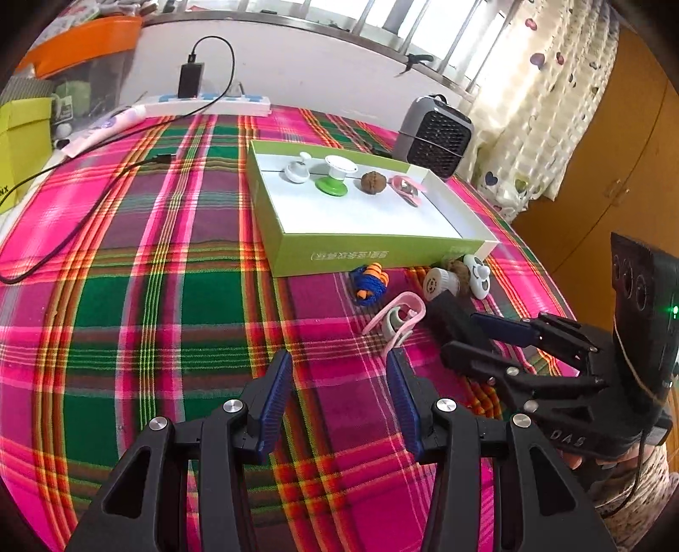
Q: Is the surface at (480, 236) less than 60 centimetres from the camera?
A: Yes
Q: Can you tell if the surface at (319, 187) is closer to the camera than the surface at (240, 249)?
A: No
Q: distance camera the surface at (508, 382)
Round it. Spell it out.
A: Eleven centimetres
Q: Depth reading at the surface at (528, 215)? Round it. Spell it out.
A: Eighty-nine centimetres
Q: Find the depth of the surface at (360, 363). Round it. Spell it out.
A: Fifteen centimetres
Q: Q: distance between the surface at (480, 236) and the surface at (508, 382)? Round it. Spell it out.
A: Twenty centimetres
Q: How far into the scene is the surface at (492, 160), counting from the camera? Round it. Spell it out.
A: Sixty-seven centimetres
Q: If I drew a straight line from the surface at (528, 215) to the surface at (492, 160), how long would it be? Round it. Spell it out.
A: Forty centimetres
